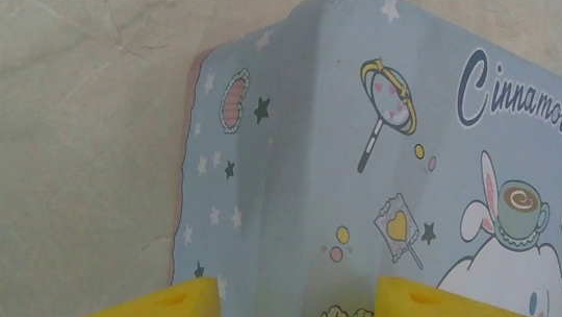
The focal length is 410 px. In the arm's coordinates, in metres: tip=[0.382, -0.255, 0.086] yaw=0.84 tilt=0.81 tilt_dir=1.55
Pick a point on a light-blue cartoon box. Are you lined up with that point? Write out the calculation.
Light-blue cartoon box: at (367, 142)
Spot straight below the gripper: (297, 299)
Offset right in the image ≈ 0.013 m
Offset up in the image ≈ 0.035 m
Image right, in the arm's axes = (cos(yaw), sin(yaw)) = (cos(0.84), sin(0.84)) = (0.667, 0.745)
Image up, in the arm's axes = (-sin(yaw), cos(yaw)) = (-0.745, 0.667)
Move = offset right × image right + offset up × image up = 0.013 × (0.667, 0.745) + 0.035 × (-0.745, 0.667) = (-0.017, 0.033) m
New position = tip + move = (0.382, -0.255) + (-0.017, 0.033) = (0.365, -0.222) m
Distance to move = √((-0.017)² + 0.033²) = 0.037 m
Lined up (within 0.02 m)? 0.037 ≥ 0.02, so no
